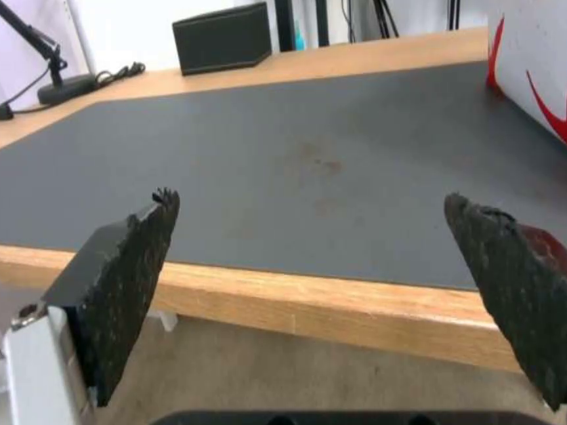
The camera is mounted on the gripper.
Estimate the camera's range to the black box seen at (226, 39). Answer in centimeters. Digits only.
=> 73.7
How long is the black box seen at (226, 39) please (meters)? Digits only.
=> 0.226
